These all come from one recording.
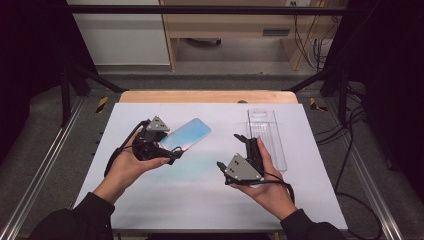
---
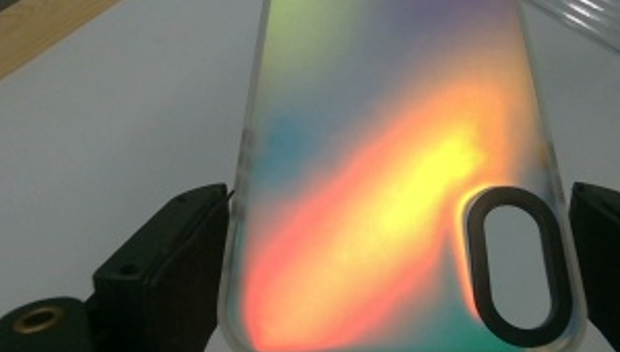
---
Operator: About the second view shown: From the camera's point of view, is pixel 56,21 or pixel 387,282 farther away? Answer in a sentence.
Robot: Seen from the camera, of pixel 387,282 and pixel 56,21 the further one is pixel 56,21.
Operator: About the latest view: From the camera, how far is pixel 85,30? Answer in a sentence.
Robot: The estimated depth of pixel 85,30 from the camera is 35.4cm.
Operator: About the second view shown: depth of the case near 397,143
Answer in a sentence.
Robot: The picture puts the case near 397,143 at a depth of 9.3cm.
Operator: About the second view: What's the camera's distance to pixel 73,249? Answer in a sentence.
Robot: The distance between the lens and pixel 73,249 is 27.3cm.
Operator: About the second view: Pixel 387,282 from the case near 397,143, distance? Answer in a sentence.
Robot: From pixel 387,282 to the case near 397,143 it is 2.9cm.
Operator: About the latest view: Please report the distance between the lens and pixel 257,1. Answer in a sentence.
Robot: The picture puts pixel 257,1 at a depth of 34.9cm.
